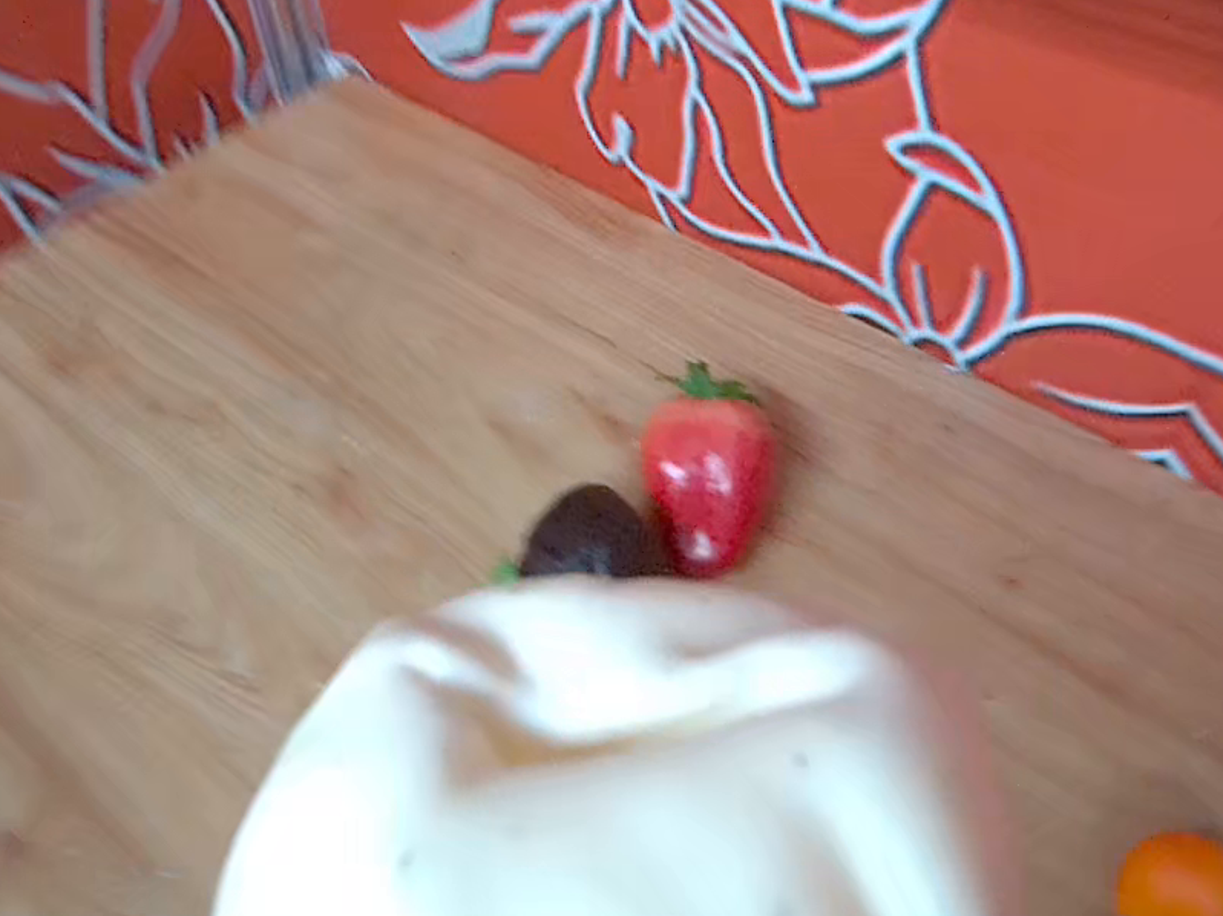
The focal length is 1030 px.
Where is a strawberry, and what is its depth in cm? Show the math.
Pixel: (710, 454)
Edge pixels: (681, 378), (741, 557)
Size in the image = √((741 - 681)² + (557 - 378)²) = 189 px
Physical size ≈ 7.7 cm
Depth = focal length · physical size / size in the image = 1030 · 7.7 / 189 = 42.0 cm
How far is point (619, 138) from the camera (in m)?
0.603
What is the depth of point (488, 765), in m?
0.070
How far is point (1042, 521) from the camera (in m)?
0.456
